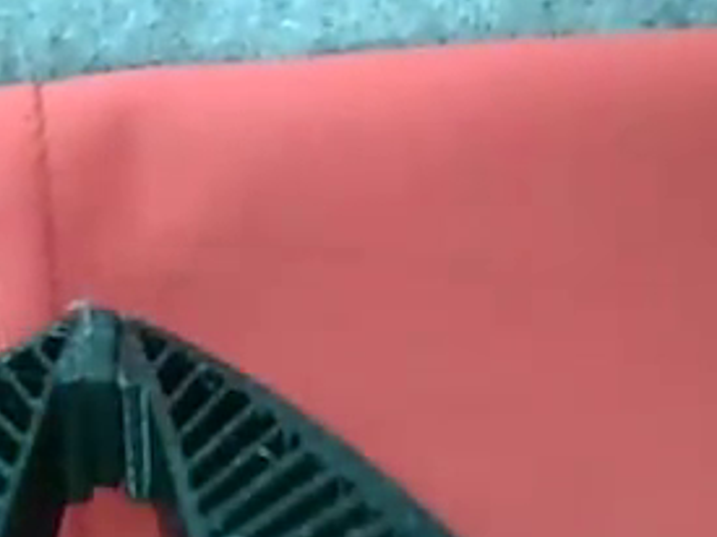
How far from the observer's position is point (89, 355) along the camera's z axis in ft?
0.368

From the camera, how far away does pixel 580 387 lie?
0.129 meters

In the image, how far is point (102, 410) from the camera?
4.34 inches

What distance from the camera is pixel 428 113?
12.5 cm

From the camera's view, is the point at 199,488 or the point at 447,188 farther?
the point at 447,188

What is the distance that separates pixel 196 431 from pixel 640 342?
5.0 cm

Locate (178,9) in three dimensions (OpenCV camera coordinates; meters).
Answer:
(-0.020, -0.029, 0.129)

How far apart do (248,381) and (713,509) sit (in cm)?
5.3

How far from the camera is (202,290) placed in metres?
0.124

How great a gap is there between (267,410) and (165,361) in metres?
0.013

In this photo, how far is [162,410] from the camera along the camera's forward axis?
10.5 cm

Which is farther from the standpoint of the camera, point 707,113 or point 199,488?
point 707,113

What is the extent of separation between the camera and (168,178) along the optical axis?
0.399 feet

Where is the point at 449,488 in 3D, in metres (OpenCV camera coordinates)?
(0.009, 0.023, 0.129)

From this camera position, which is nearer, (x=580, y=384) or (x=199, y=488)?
(x=199, y=488)

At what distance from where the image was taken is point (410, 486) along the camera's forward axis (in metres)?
0.128

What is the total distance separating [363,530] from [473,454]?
0.037m

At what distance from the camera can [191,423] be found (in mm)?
105

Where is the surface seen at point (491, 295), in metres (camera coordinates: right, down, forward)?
(0.013, 0.003, 0.127)

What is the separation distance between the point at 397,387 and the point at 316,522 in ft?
0.116
